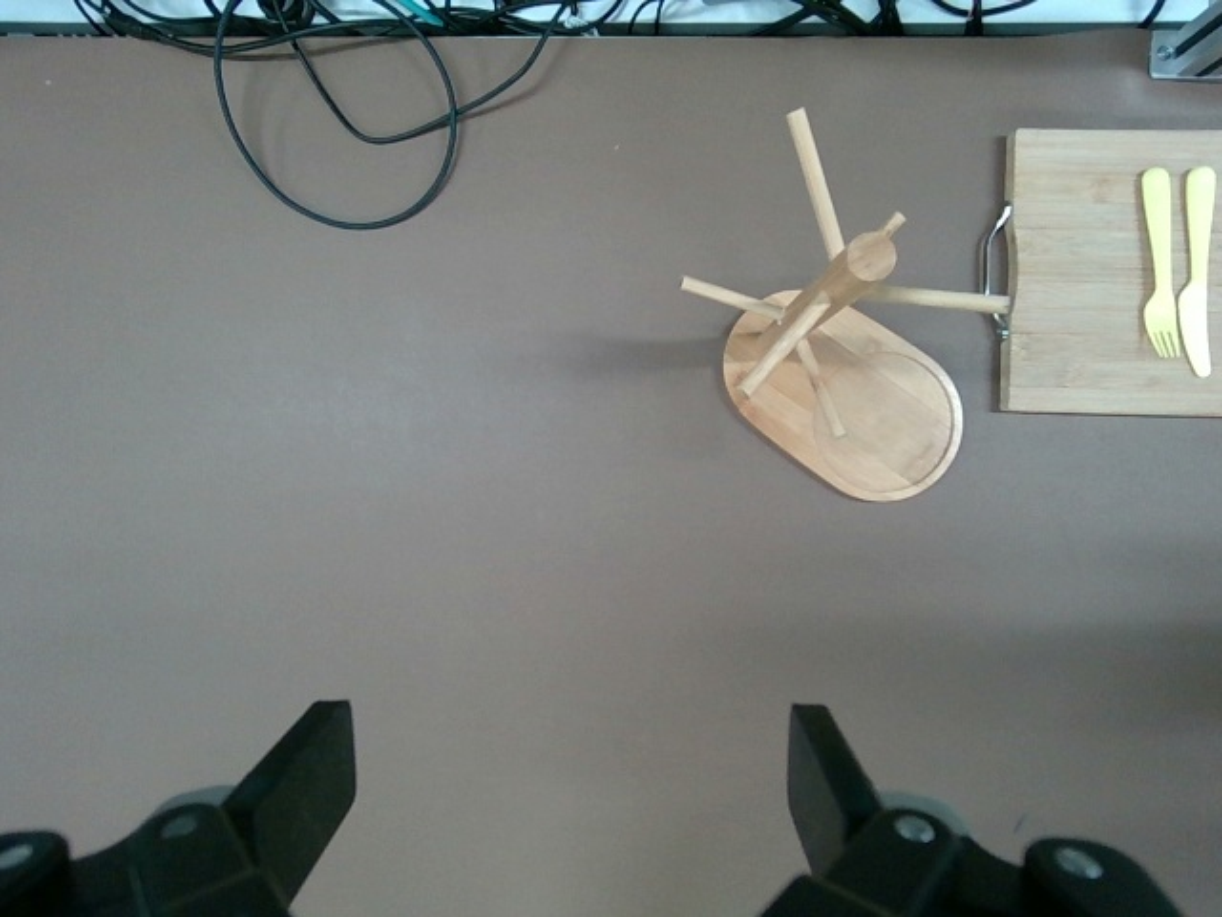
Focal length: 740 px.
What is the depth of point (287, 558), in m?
0.659
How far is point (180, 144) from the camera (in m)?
0.661
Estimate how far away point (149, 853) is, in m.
0.101
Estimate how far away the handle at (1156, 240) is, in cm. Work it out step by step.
True span ~ 9.9 cm
Endpoints: (1156, 169), (1156, 287)
Span in the image = 287 - 169 = 118 px
Depth = focal length * true span / span in the image = 740 * 9.9 / 118 = 62.1 cm
